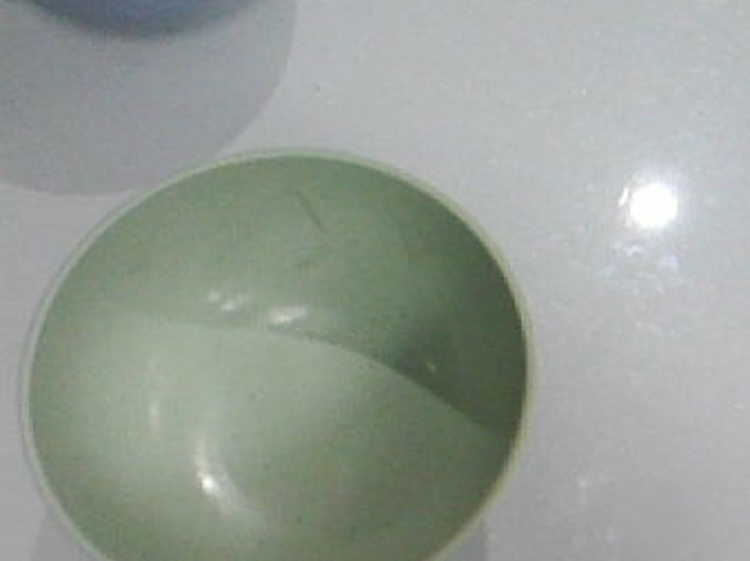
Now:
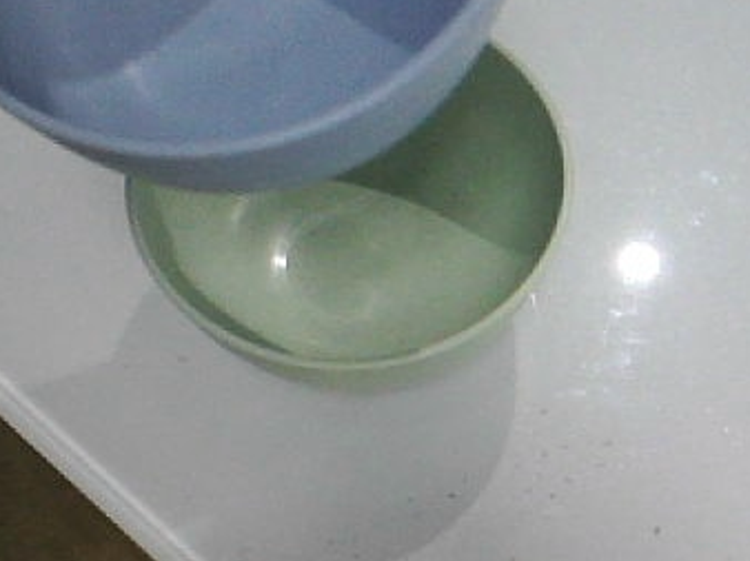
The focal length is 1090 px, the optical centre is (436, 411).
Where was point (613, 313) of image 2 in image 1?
[595, 486]
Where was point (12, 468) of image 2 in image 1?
hidden
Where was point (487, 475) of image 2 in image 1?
out of view
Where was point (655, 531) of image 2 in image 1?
out of view
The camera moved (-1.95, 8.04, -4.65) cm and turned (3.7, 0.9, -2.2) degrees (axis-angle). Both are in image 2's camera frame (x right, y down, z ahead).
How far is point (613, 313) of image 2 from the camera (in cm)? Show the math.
In image 1: (595, 486)
Lens distortion: small
With the camera's turn undone = (595, 486) rotated by (-3.7, -0.9, 2.2) degrees = (574, 563)
Shift in y = 563 - 313 = 250 px
Pixels from centre = 563 - 411 = 152 px
Depth = (focal length * move down - pixels from centre * move ahead) / shift = (1090 * 8.04 - 152 * (-4.65)) / 250 = (8763.6 - (-706.8)) / 250 = 9470.4 / 250 = 37.9 cm
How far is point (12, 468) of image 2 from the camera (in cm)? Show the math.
In image 1: hidden, so can't triangulate
Depth by eye ≈ 116.7 cm
